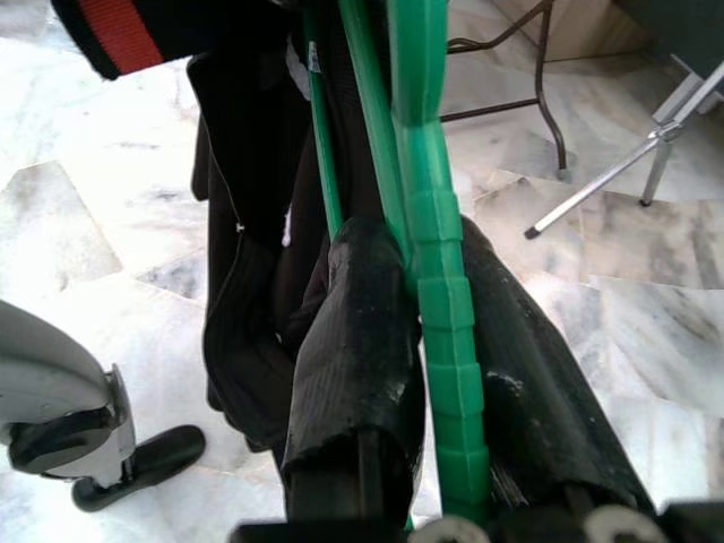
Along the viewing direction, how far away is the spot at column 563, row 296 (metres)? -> around 1.072 metres
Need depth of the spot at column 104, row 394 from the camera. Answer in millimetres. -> around 406 millimetres
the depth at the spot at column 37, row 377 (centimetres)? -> around 33.2 centimetres
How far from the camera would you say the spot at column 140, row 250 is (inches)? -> around 36.9 inches
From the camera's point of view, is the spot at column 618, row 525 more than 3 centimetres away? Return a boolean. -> true
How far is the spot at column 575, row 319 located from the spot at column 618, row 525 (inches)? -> around 42.7 inches
